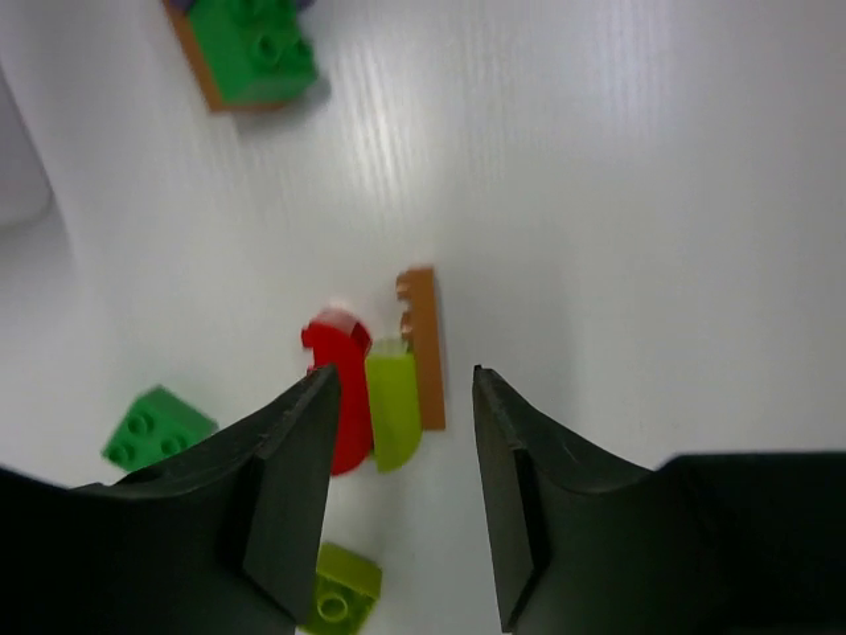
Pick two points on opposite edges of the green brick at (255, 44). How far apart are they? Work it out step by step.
Real size ≈ 3.4 cm
Opposite edges: (208, 64), (297, 28)
Apparent size = sqrt((297 - 208)^2 + (64 - 28)^2) = 96 px
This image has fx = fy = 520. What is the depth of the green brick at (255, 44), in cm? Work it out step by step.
Depth = focal length * real size / apparent size = 520 * 3.4 / 96 = 18.4 cm
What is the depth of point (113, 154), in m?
0.212
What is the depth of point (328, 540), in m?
0.243
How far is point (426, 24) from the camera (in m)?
0.202
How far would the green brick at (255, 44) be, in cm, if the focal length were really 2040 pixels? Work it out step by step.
Depth = focal length * real size / apparent size = 2040 * 3.4 / 96 = 72.2 cm
